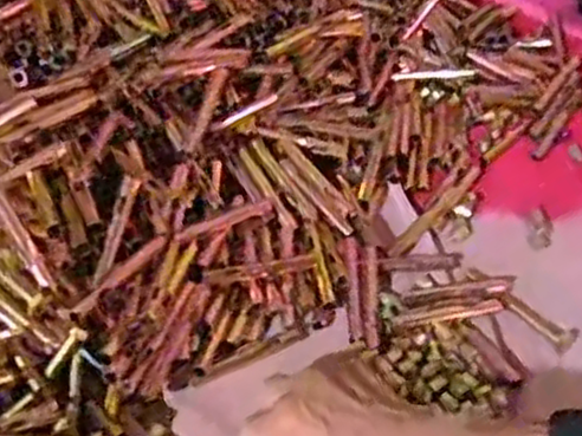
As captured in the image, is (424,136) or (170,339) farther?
(424,136)

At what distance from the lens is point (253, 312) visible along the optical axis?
0.607 metres

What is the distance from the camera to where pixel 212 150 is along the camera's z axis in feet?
2.139

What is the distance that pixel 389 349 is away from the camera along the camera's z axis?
594mm

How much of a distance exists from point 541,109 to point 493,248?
0.555 feet

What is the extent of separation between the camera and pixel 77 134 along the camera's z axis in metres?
0.613

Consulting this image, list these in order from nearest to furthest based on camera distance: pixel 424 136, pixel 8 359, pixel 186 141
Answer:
pixel 8 359 < pixel 186 141 < pixel 424 136

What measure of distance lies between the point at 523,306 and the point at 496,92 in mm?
231

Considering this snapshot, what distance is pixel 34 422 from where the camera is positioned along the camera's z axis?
0.501 metres

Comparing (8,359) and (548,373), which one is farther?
(548,373)

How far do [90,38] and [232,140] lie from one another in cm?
15.4

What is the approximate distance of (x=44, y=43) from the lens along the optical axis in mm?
695

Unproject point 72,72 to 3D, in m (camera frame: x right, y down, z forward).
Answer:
(-0.172, -0.115, 0.668)

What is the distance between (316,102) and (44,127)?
0.742ft

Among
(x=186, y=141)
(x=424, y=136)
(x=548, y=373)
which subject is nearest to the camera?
(x=548, y=373)

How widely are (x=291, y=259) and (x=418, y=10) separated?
296mm

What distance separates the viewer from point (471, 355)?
0.584m

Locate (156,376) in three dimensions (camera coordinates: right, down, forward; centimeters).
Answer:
(-8.8, 10.4, 56.0)

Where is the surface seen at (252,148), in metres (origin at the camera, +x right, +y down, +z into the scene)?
(-0.031, -0.057, 0.681)

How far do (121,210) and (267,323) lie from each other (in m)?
0.131

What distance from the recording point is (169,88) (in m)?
0.657

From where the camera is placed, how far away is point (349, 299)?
24.28 inches

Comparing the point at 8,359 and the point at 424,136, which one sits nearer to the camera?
the point at 8,359
